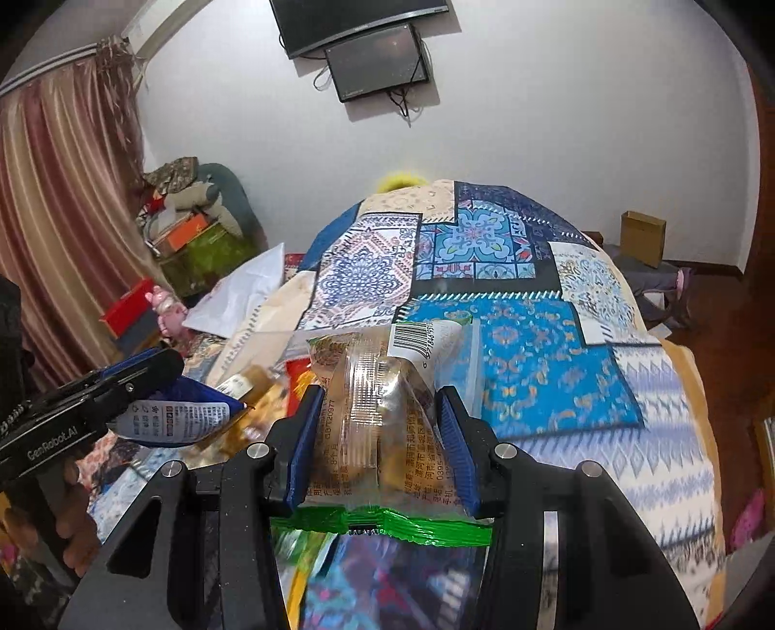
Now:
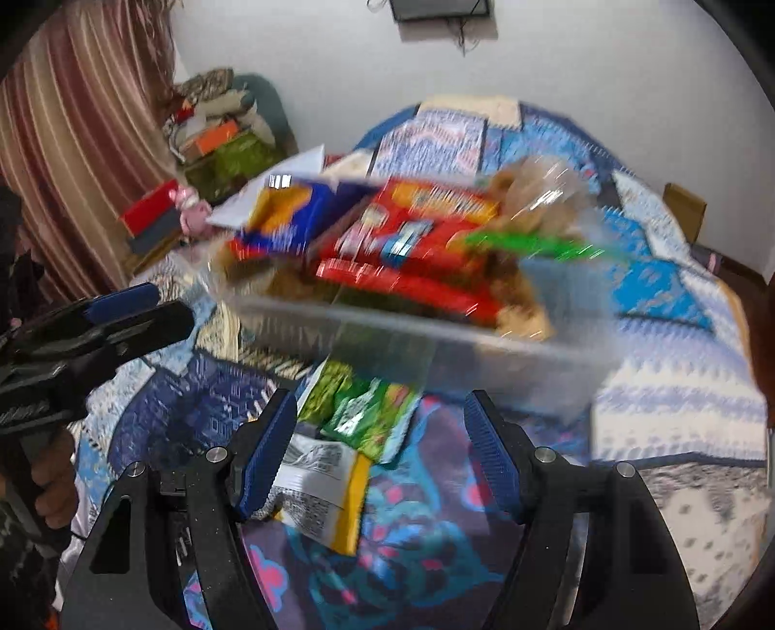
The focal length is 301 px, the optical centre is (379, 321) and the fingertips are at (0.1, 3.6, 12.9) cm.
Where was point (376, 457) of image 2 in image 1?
[308, 572]
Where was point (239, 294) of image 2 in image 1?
[204, 452]
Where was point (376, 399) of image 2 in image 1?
[305, 532]
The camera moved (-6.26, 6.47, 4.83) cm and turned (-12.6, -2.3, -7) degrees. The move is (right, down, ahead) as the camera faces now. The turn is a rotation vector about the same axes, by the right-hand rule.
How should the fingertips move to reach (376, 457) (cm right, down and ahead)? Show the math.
Match in image 1: (308, 572)
Lens distortion: too large to triangulate
Depth: about 14.5 cm
Right of the camera: about -0.2 cm
Down from the camera: about 7.0 cm
From the fingertips = (right, down, depth) - fingertips = (-0.2, 7.0, 14.5) - (0.1, 3.6, 12.9) = (-0.3, 3.4, 1.6) cm
Is that point where the fingertips would close? no
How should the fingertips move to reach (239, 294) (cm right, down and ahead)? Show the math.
Match in image 1: (204, 452)
Lens distortion: too large to triangulate
Depth: about 18.4 cm
Right of the camera: about -9.3 cm
Down from the camera: about -1.8 cm
From the fingertips = (right, down, depth) - fingertips = (-9.3, -1.8, 18.4) - (0.1, 3.6, 12.9) = (-9.4, -5.4, 5.5) cm
Is that point where the fingertips would close? no
